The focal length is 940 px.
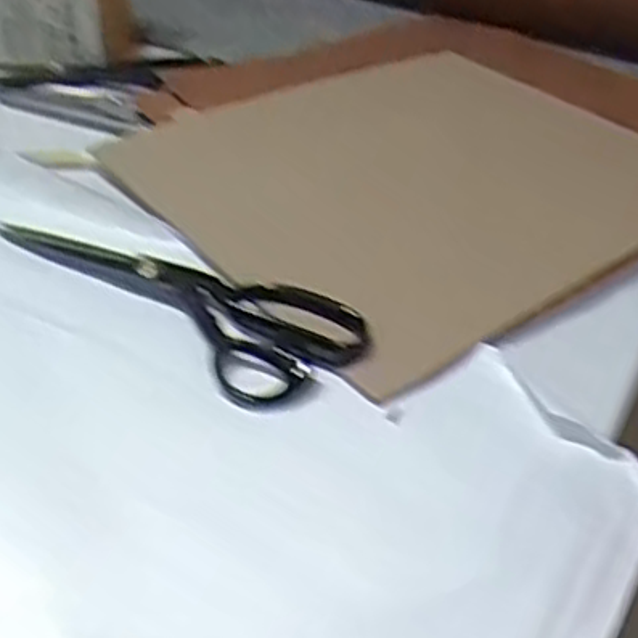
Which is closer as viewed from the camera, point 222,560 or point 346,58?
point 222,560

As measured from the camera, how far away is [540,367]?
51.7cm

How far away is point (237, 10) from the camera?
936 millimetres

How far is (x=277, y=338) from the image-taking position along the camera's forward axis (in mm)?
521

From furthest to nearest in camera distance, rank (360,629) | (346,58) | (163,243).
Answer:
(346,58) > (163,243) > (360,629)

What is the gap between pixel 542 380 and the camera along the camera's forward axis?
0.51 metres

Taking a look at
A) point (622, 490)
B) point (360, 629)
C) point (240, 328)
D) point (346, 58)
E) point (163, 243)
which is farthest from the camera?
point (346, 58)

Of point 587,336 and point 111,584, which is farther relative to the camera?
point 587,336

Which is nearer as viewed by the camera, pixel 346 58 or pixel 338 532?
pixel 338 532

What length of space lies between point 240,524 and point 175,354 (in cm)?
12.1

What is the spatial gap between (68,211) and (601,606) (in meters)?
0.41

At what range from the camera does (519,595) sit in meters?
0.41

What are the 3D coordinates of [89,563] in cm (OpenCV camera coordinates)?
(-9.8, 10.5, 41.4)

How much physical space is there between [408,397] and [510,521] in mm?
91

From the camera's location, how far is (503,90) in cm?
80.5

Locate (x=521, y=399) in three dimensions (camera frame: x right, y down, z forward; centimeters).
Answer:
(10.7, 4.3, 49.5)

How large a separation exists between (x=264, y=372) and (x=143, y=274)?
10.5cm

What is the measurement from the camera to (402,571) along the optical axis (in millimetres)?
416

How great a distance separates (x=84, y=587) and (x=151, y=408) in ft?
0.36

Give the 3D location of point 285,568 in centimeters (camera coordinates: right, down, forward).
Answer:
(-1.5, 10.9, 41.7)

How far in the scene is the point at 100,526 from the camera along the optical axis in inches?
16.97

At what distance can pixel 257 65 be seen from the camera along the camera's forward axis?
83.6 cm

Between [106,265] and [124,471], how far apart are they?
0.16m
